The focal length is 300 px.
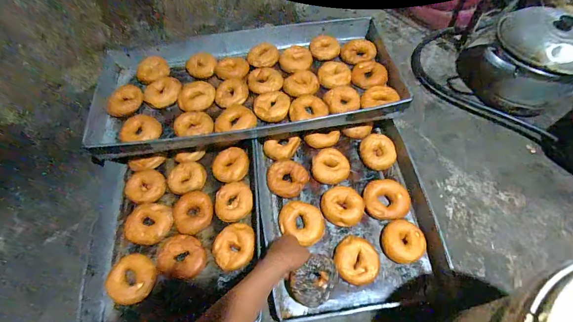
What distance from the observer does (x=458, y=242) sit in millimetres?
670

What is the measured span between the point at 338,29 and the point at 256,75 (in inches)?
12.08

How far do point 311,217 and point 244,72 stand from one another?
0.452m

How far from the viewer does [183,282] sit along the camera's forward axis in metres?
0.657

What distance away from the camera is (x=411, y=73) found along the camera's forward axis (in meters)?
0.938

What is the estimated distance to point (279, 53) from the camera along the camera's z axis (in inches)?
35.29

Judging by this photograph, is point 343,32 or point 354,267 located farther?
point 343,32

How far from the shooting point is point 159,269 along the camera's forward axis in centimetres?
65.6

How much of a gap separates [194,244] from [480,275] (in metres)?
0.636

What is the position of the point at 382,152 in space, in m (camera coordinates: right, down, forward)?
(0.248, -0.022, 0.771)

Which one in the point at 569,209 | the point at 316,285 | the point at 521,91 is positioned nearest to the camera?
the point at 316,285

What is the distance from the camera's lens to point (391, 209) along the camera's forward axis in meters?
0.694

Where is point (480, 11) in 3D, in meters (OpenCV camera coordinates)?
(0.652, -0.504, 0.997)

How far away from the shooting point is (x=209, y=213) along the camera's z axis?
0.723 m

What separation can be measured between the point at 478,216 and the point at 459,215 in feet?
0.148

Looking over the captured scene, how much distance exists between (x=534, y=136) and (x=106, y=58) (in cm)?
123.3

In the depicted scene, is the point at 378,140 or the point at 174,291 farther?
the point at 378,140

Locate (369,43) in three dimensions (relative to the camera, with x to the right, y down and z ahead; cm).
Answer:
(24.7, -34.8, 88.0)

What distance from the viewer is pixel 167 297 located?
0.640m

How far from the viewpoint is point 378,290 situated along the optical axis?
63.1 centimetres

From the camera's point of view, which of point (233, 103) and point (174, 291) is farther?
point (233, 103)

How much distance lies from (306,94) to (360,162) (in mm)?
234

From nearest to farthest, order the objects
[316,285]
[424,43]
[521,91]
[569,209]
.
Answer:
[316,285]
[569,209]
[521,91]
[424,43]
